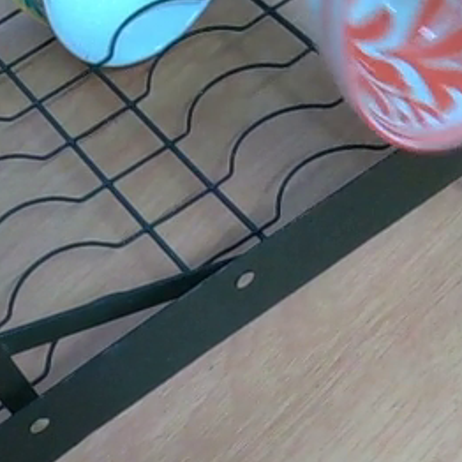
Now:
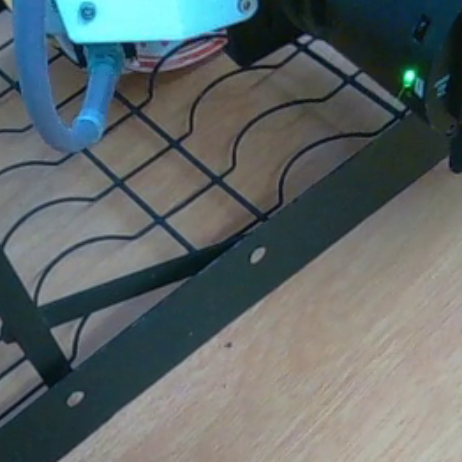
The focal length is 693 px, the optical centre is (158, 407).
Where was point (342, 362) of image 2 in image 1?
[334, 343]
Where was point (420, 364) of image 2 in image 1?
[414, 345]
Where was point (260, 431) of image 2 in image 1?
[248, 414]
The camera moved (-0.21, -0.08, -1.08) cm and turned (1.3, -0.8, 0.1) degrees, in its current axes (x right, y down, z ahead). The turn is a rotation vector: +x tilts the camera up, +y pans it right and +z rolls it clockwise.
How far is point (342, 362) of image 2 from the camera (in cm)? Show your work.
Match in image 1: (334, 343)
Lens distortion: small
With the camera's turn undone = (334, 343) rotated by (-1.3, 0.8, -0.1) degrees = (344, 358)
Parallax in y = 358 − 362 = -4 px, too small to triangulate
Depth ≈ 32.3 cm
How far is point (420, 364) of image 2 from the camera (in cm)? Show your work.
Match in image 1: (414, 345)
Lens distortion: small
With the camera's turn undone = (414, 345) rotated by (-1.3, 0.8, -0.1) degrees = (424, 360)
Parallax in x = 424 − 420 = 4 px, too small to triangulate
Depth ≈ 31.6 cm
